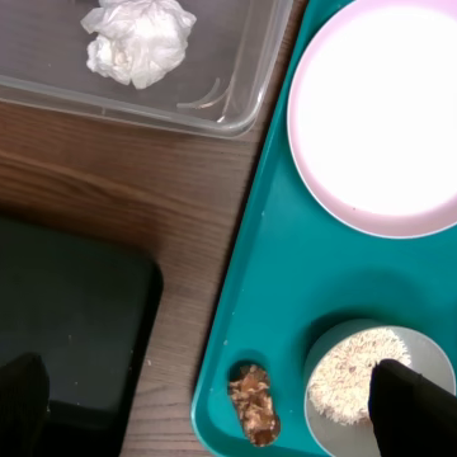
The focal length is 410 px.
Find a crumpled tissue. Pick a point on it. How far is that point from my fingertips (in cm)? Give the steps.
Where the fingertips would meet: at (206, 376), depth ≈ 9.5 cm
Crumpled tissue: at (136, 39), depth ≈ 27.4 cm
Ahead = object depth − fingertip depth = 27.4 − 9.5 = 17.9 cm
Right of the fingertips ≈ -4.8 cm
Down from the fingertips ≈ -16.1 cm
Straight-line distance = √(ahead² + right² + down²) = √(17.9² + (-4.8)² + (-16.1)²) = 24.5 cm
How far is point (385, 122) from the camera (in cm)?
32.7
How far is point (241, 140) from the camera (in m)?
0.33
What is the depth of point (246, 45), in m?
0.31
